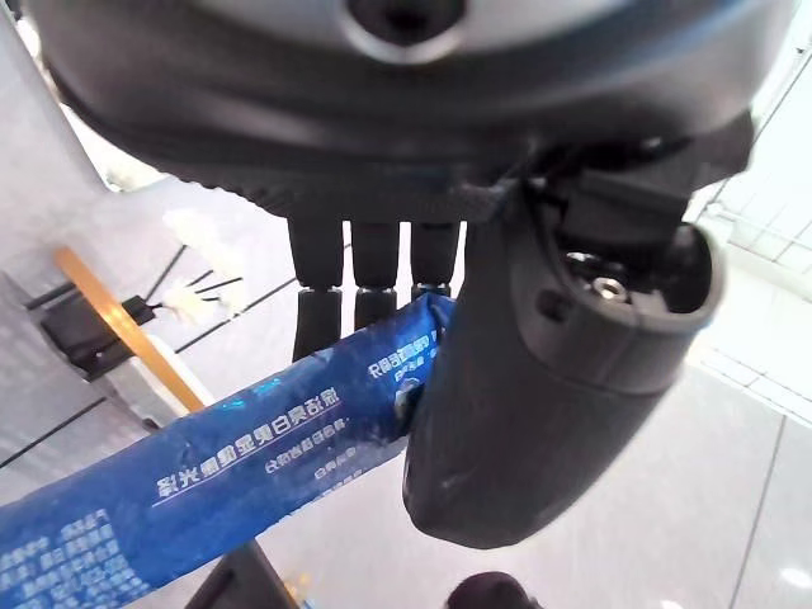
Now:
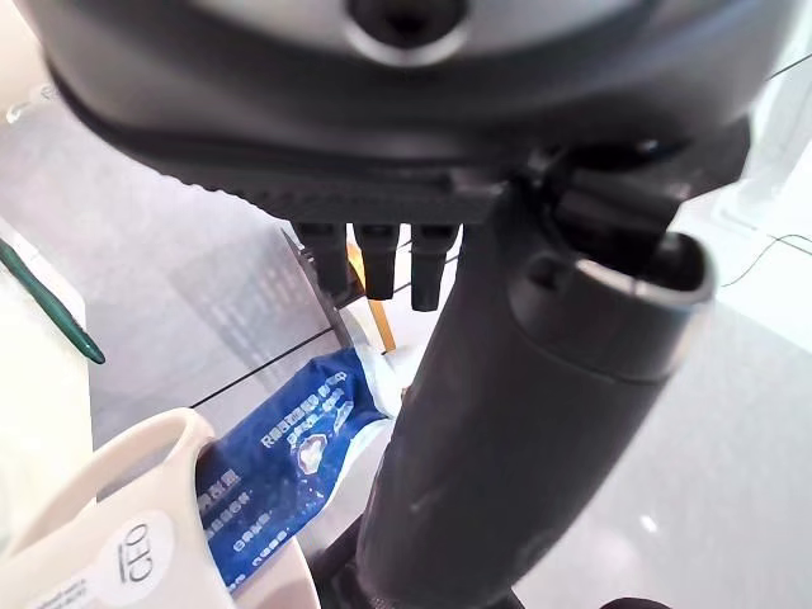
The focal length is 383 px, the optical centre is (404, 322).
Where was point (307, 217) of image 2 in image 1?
on the gripper
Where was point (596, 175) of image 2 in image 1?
on the gripper
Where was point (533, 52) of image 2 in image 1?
on the gripper
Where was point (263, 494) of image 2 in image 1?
moved
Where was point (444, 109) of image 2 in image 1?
on the gripper
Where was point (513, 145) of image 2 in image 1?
on the gripper
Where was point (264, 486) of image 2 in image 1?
moved
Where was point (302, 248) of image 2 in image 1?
moved
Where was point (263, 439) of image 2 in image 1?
moved
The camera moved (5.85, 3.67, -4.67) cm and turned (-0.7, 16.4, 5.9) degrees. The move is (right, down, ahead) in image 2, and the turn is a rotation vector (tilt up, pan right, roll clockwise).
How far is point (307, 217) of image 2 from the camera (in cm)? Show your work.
In image 1: it moves with the camera, so can't triangulate
Depth by eye ≈ 5.8 cm
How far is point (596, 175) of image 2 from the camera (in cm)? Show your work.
In image 1: it moves with the camera, so can't triangulate
Depth by eye ≈ 5.3 cm
